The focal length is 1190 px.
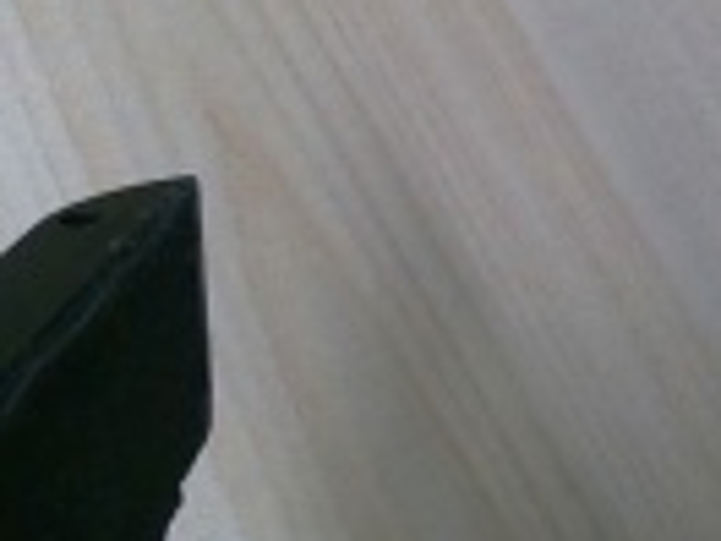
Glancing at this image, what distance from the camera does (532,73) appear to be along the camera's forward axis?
0.493 feet

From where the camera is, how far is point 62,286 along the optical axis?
0.081 meters

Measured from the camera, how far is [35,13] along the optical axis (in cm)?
16.0

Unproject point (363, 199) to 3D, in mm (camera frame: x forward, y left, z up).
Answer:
(150, -1, 9)

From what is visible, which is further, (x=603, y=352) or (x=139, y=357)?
(x=603, y=352)

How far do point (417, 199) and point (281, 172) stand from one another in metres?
0.018

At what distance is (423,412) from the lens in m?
0.145

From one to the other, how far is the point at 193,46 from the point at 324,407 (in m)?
0.049

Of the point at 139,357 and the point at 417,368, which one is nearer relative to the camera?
the point at 139,357

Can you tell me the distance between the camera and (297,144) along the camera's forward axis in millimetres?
152

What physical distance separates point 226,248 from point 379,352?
0.075 feet

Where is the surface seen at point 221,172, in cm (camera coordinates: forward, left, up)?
(15.3, 1.7, 1.3)

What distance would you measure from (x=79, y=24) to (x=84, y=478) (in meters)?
0.093

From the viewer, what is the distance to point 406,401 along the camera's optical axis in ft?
0.478

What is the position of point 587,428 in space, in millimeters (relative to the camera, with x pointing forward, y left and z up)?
(143, -27, -19)

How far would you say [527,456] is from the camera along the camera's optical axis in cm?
14.3

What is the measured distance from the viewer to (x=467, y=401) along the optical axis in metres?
0.145

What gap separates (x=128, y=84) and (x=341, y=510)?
0.060m

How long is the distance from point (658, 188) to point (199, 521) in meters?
0.068

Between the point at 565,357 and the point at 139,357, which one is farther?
the point at 565,357

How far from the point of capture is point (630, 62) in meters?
0.149
